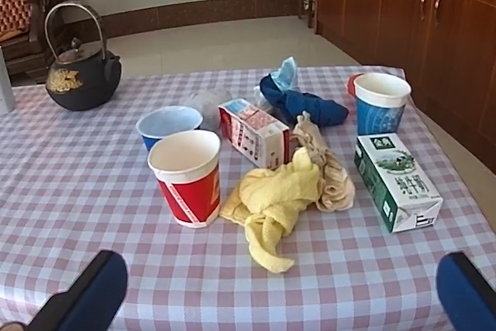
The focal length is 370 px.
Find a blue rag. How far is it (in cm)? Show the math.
Pixel: (290, 104)
Opposite edges: (262, 93), (338, 124)
Size in the image = √((338 − 262)² + (124 − 93)²) = 82 px
Real size ≈ 11.7 cm
Distance = focal length × real size ÷ size in the image = 370 × 11.7 ÷ 82 = 52.8 cm
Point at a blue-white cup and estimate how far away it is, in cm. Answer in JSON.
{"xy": [380, 93], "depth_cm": 47.5}
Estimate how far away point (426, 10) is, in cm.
133.4
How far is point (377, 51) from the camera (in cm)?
176.7
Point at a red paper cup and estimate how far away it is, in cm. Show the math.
Pixel: (183, 160)
Opposite edges: (184, 131), (184, 225)
Size in the image = 225 − 131 = 94 px
Real size ≈ 9.7 cm
Distance = focal length × real size ÷ size in the image = 370 × 9.7 ÷ 94 = 38.2 cm
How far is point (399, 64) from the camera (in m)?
1.612
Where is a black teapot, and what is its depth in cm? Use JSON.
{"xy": [83, 79], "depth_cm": 55.3}
